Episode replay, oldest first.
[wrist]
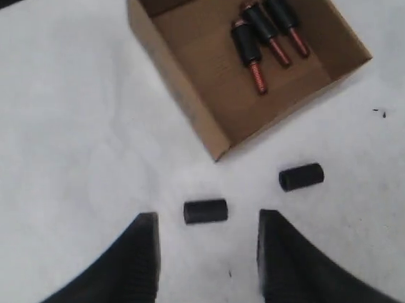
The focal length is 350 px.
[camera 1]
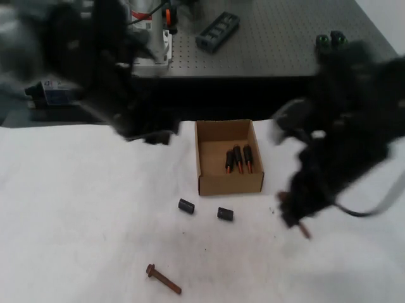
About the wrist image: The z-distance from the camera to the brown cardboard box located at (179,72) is 24.1 cm.
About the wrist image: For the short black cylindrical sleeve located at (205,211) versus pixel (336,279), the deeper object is the short black cylindrical sleeve located at (205,211).
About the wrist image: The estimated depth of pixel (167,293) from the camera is 26.4 cm.
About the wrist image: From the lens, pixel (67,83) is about 27.8 cm away.
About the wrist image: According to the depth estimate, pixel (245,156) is 29.1 cm from the camera.
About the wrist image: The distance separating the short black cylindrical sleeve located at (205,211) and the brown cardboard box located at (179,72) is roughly 10.4 cm.
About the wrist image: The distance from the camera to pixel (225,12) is 30.8 cm.
